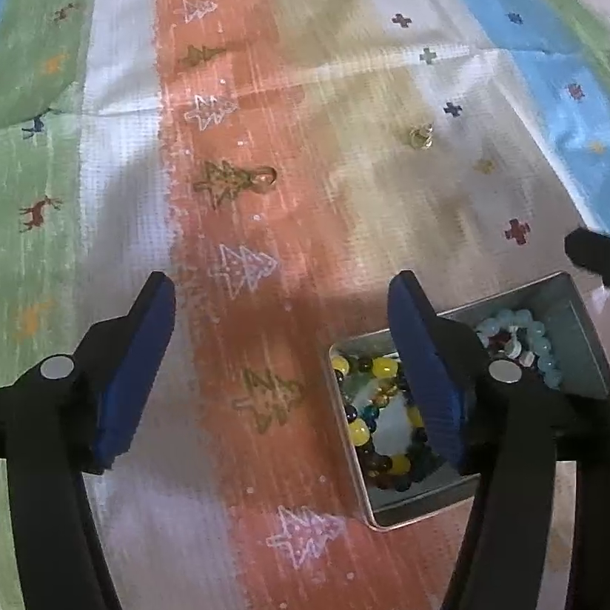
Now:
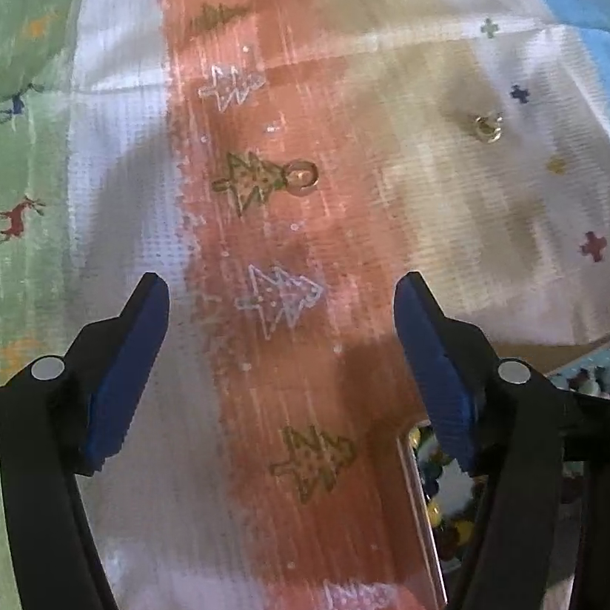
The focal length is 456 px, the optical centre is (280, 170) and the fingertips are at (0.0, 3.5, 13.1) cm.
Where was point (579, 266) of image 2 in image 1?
[503, 247]
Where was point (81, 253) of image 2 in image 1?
[89, 238]
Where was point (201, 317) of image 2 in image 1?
[181, 282]
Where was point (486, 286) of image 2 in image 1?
[415, 262]
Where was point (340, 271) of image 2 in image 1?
[292, 249]
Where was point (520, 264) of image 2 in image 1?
[446, 245]
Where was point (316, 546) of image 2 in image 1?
[271, 474]
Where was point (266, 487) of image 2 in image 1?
[229, 419]
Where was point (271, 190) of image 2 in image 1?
[239, 189]
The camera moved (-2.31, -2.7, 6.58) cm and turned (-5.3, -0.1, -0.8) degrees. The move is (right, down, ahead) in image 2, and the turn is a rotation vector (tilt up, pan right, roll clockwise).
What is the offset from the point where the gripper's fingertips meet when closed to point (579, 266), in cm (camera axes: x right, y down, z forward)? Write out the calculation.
In image 1: (503, 247)
Lens distortion: too large to triangulate
Depth by eye: about 22.2 cm
Right of the camera: about 17.6 cm
Down from the camera: about 5.6 cm
From the fingertips = (right, down, depth) - fingertips = (17.6, 5.6, 22.2) - (0.0, 3.5, 13.1) = (17.6, 2.1, 9.1) cm
Would closing now pinch that exact spot? no
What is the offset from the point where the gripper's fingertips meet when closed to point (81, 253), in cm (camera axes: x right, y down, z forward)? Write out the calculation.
In image 1: (89, 238)
Lens distortion: large, but it mostly cancels out here
Corrected for the turn = (89, 238) rotated by (5.3, 0.1, 0.8) degrees = (91, 193)
Parallax in y = 193 - 253 = -60 px
Pixels from centre = 193 - 170 = 23 px
Depth = (focal length * move down - pixels from centre * move ahead) / parallax = (456 * (-2.7) - 23 * 6.58) / (-60) = (-1231.2 - 151.34) / (-60) = -1382.54 / (-60) = 23.0 cm
Right of the camera: about -10.9 cm
Down from the camera: about 4.5 cm
From the fingertips = (right, down, depth) - fingertips = (-10.9, 4.5, 23.0) - (0.0, 3.5, 13.1) = (-10.9, 1.0, 9.9) cm
Would closing now pinch that exact spot? no
